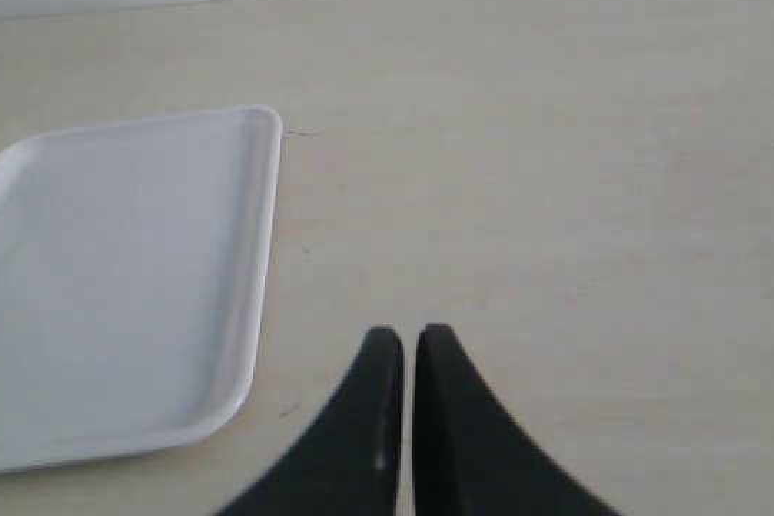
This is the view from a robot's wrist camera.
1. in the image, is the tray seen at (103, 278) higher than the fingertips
Yes
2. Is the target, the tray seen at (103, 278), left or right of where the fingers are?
Left
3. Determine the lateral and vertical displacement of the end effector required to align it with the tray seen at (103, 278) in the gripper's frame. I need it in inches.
Left 6.5 inches / down 4.3 inches
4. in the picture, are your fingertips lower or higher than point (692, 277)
Lower
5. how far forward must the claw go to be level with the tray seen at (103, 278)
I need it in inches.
~9.7 inches
